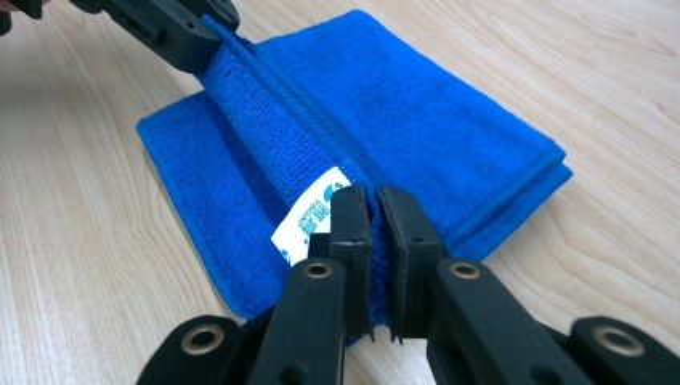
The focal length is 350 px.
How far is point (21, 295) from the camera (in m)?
0.144
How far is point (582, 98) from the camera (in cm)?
19.4
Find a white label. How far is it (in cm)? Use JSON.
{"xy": [308, 218], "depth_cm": 9.6}
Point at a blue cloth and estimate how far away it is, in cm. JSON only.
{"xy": [324, 98], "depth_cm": 17.3}
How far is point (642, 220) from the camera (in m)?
0.152
